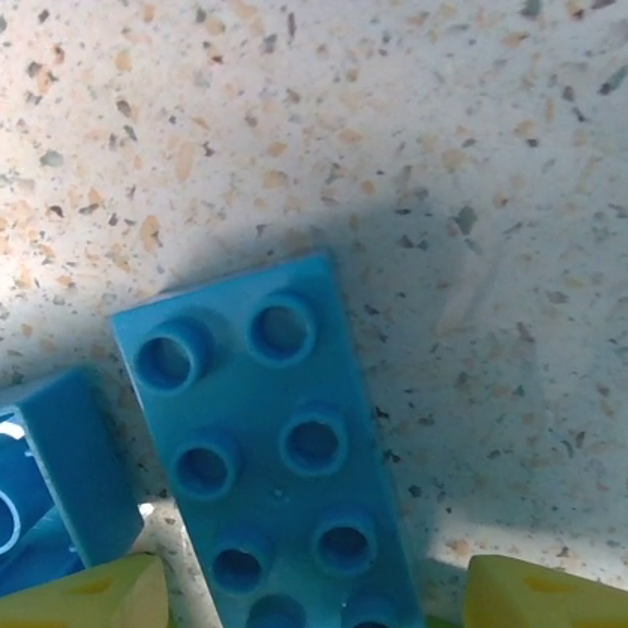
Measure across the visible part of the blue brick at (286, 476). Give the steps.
Real size ≈ 3.1 cm
Edge pixels: (178, 505), (380, 451)
Size in pixels = √((380 - 178)² + (505 - 451)²) = 209 px
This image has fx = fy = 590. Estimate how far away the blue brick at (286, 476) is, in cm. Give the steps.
Depth = focal length × real size / size in pixels = 590 × 3.1 / 209 = 8.8 cm
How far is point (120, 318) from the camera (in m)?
0.082
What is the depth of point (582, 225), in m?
0.091
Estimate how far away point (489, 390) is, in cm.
9.9
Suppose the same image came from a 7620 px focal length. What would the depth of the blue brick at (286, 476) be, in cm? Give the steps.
Depth = focal length × real size / size in pixels = 7620 × 3.1 / 209 = 113.0 cm
